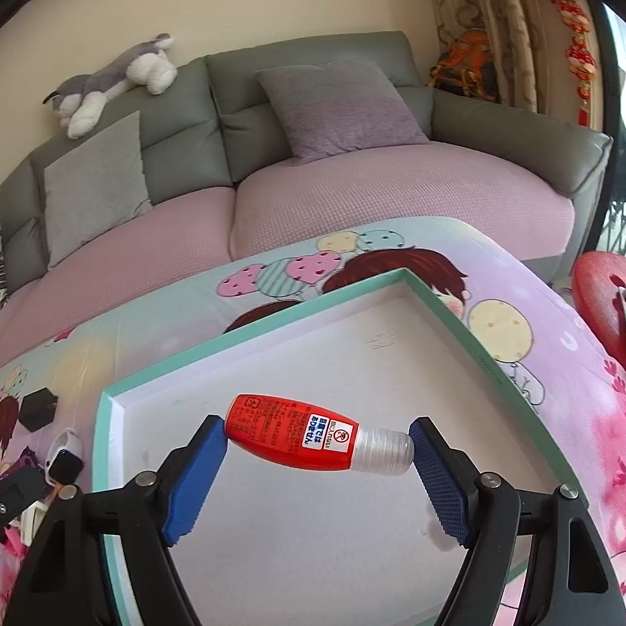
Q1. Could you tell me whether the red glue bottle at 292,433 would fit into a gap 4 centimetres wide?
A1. Yes

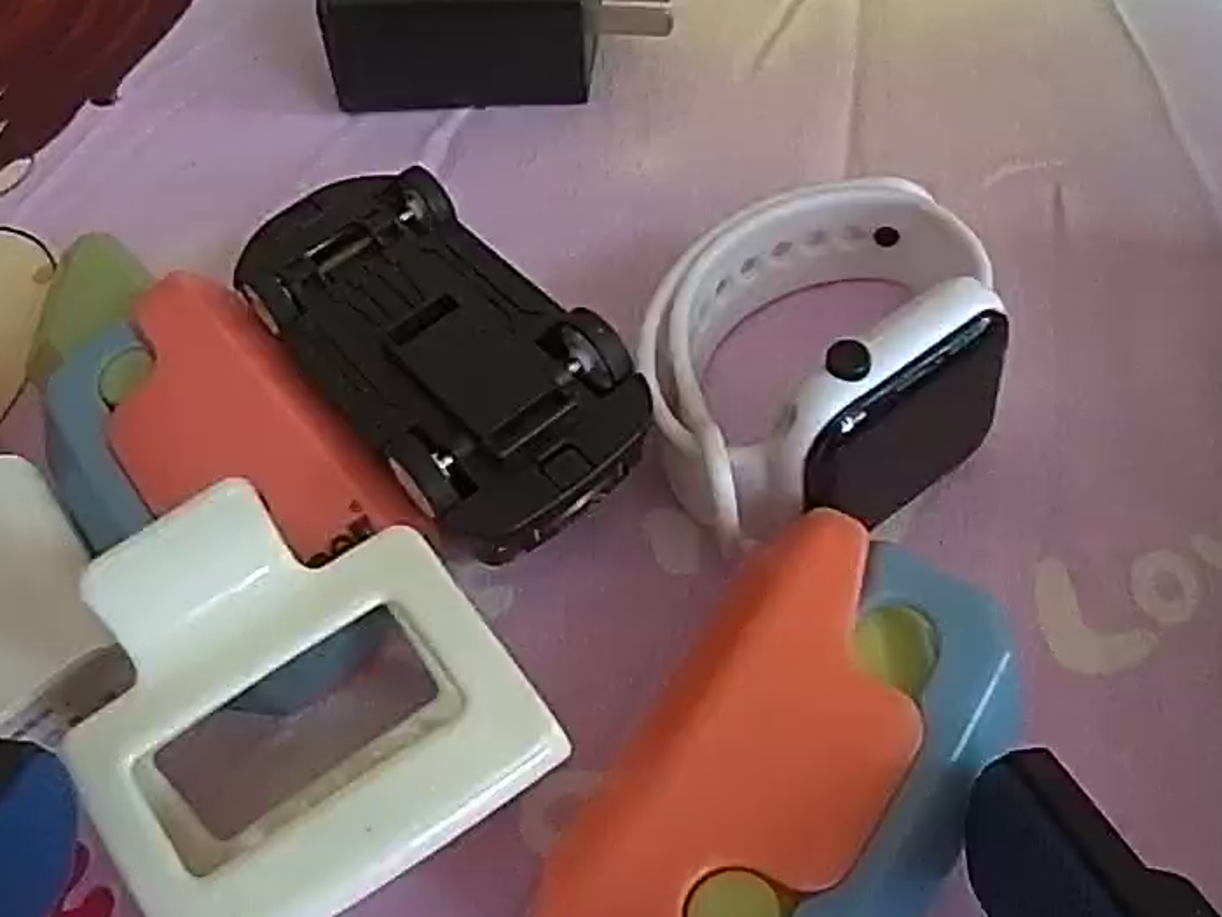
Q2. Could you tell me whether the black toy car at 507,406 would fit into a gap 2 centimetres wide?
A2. No

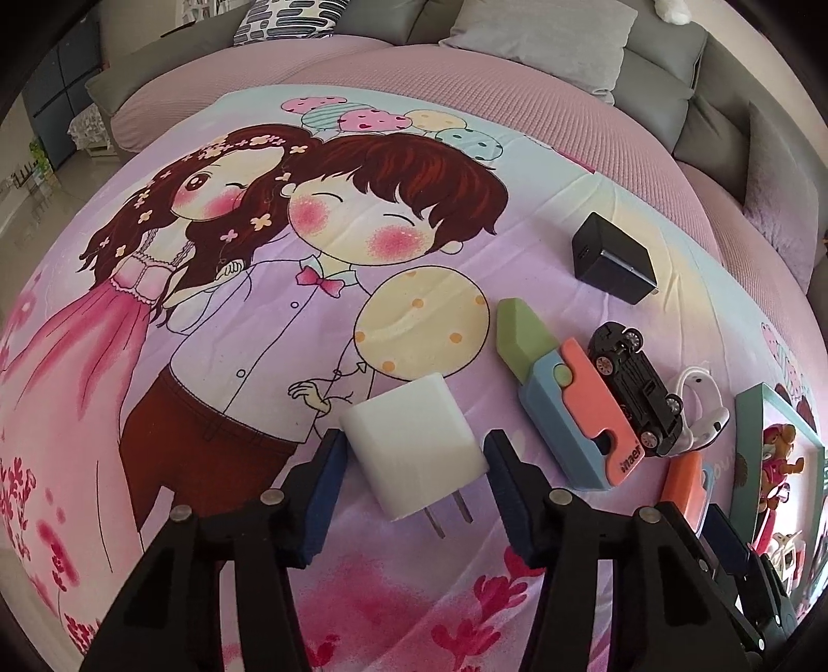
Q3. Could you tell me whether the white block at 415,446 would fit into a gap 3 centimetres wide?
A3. No

